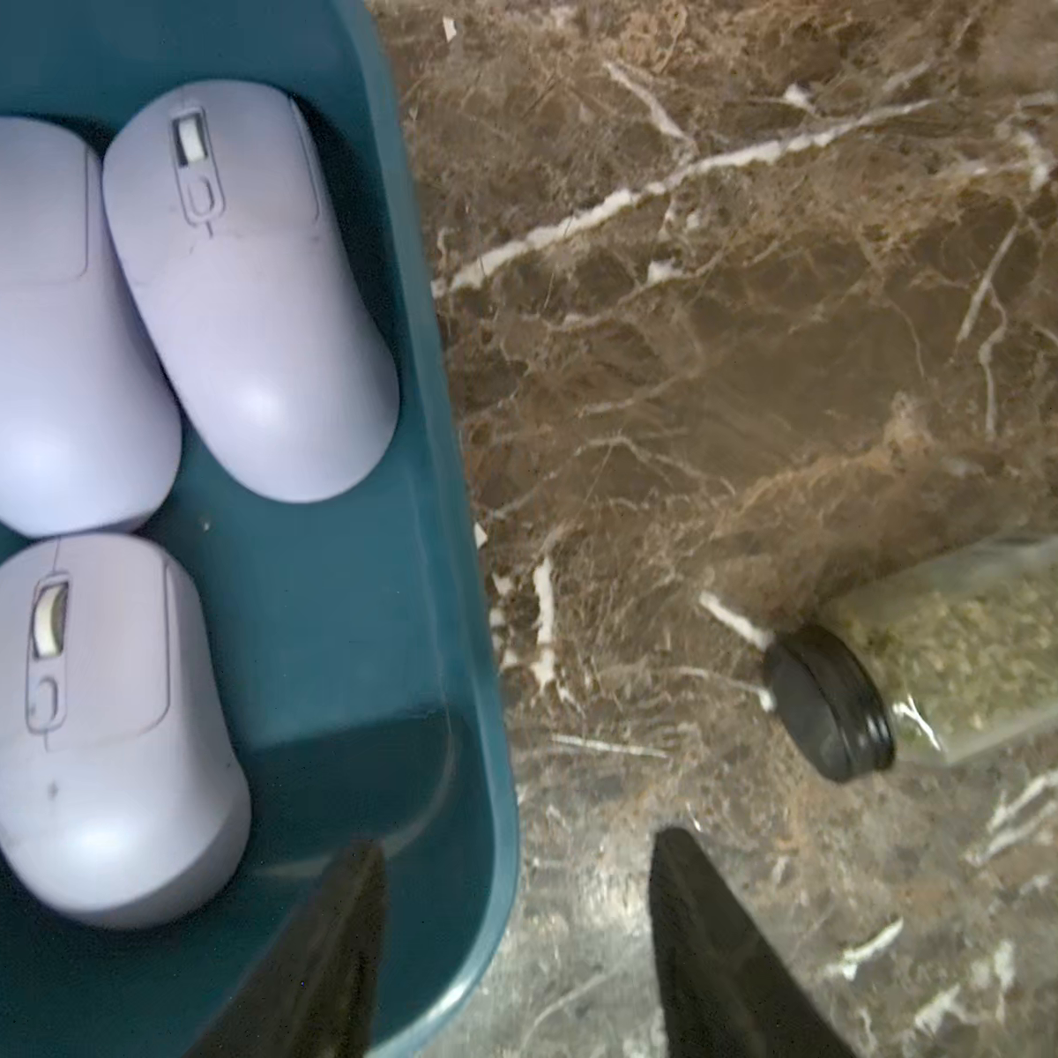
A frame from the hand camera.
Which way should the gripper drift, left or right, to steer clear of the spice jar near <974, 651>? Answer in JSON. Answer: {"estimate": "left"}
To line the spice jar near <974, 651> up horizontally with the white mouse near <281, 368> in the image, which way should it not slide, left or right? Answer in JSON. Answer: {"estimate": "right"}
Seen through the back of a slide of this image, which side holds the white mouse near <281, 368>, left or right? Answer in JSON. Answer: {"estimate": "right"}
